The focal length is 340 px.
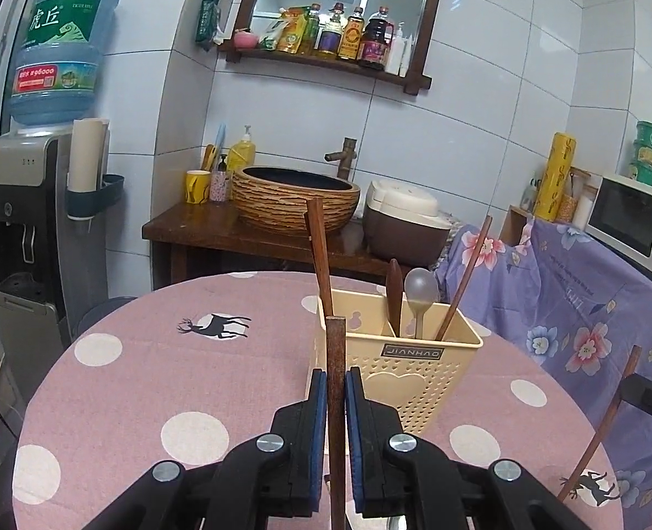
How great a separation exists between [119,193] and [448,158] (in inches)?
45.24

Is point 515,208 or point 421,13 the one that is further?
point 515,208

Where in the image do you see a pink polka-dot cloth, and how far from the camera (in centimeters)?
(159, 373), 35.7 centimeters

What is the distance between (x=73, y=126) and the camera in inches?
21.64

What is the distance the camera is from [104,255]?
2.904 ft

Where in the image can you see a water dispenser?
(33, 230)

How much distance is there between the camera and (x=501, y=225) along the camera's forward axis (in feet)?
4.383

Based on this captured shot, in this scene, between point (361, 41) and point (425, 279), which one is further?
point (361, 41)

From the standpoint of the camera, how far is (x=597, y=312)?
715mm

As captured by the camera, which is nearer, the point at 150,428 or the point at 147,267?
the point at 150,428

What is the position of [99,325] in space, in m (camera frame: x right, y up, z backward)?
(-0.331, -0.081, -0.404)

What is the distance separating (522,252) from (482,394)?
0.786 meters

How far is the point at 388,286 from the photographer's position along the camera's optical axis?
0.299 metres

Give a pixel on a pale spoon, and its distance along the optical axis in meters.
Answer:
[420, 291], 0.315 meters

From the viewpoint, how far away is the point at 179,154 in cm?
97.4

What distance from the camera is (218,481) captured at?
6.2 centimetres

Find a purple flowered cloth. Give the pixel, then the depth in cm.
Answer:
[610,319], 65.8 cm

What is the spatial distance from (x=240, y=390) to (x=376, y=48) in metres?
1.088

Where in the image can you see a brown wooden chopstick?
(335, 445)

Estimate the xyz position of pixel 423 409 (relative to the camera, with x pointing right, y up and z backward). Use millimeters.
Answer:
(93, -137, -291)

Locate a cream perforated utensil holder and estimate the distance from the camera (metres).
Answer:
[403, 373], 0.264 metres

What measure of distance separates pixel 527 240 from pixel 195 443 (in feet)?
4.021

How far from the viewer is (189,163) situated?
1075 mm
